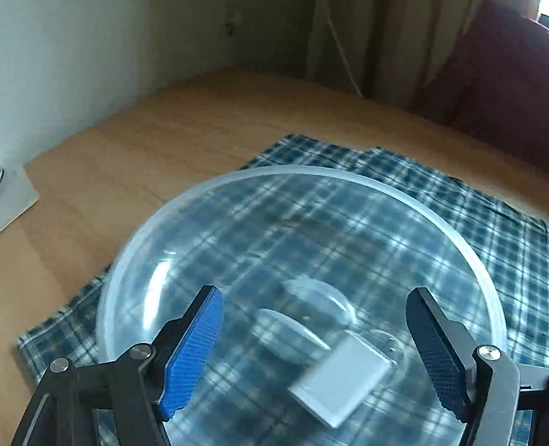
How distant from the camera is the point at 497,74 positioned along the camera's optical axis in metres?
0.371

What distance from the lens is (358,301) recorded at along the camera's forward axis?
184mm

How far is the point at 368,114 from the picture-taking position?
415mm

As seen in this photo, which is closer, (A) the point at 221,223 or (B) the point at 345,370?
(B) the point at 345,370

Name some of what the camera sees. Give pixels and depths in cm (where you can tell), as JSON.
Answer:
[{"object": "small white box", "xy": [337, 384], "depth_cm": 12.4}, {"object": "white card", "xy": [11, 200]}, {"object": "wooden table", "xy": [164, 151], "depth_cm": 31.5}]

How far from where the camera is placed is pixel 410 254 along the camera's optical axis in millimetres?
213

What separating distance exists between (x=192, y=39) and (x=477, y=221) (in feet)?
1.687

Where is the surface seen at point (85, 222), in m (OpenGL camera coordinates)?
(-0.167, -0.002, -0.233)

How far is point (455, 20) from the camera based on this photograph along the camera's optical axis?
402 mm

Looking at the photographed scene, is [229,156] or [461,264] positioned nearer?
[461,264]

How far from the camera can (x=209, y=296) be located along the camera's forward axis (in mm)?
108

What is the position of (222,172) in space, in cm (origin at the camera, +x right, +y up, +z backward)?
(-5.0, 4.7, -28.7)

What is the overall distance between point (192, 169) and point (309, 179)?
4.88 inches

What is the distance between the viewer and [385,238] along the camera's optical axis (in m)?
0.225

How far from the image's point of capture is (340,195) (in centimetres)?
26.1

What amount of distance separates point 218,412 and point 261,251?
113 mm

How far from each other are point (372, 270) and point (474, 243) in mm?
104

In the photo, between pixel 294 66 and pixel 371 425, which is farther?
pixel 294 66
